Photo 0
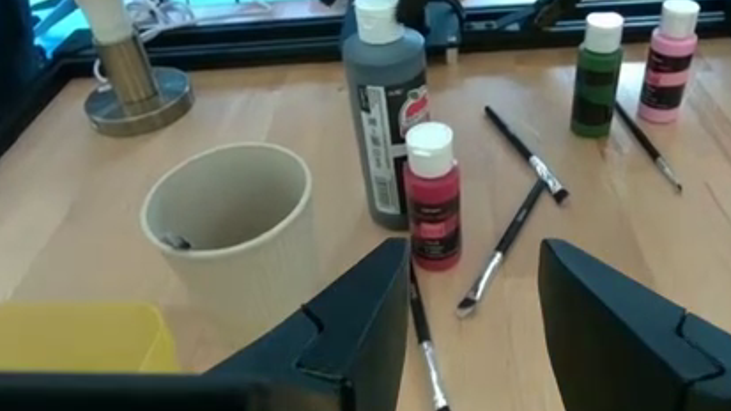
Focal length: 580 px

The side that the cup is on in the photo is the left.
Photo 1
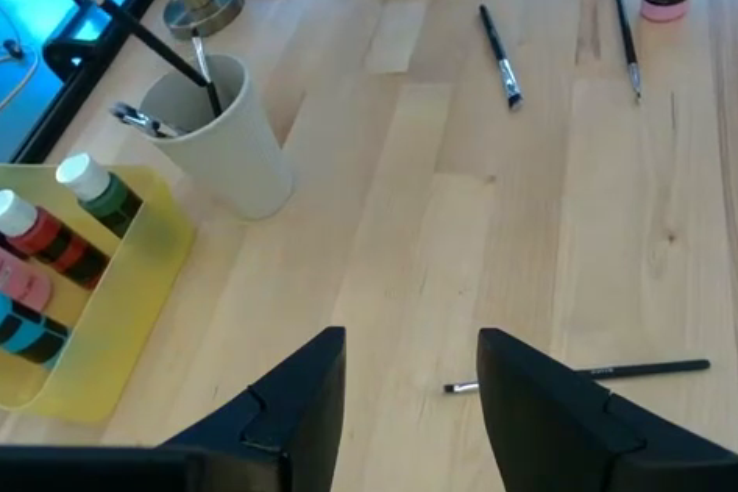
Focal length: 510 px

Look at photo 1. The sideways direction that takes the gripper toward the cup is left.
